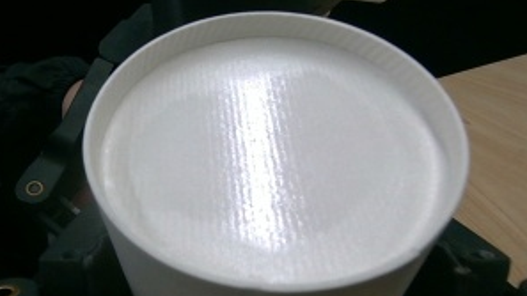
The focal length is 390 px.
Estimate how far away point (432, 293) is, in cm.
7.6
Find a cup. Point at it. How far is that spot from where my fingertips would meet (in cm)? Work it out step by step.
Where the fingertips would meet: pixel (253, 217), depth ≈ 11.2 cm
Cup: pixel (277, 153), depth ≈ 6.7 cm
Ahead = object depth - fingertip depth = 6.7 - 11.2 = -4.5 cm
Right of the fingertips ≈ 0.1 cm
Down from the fingertips ≈ -1.4 cm
Straight-line distance = sqrt(ahead^2 + right^2 + down^2) = sqrt((-4.5)^2 + 0.1^2 + (-1.4)^2) = 4.7 cm
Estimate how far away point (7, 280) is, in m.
0.070
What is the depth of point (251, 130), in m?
0.069
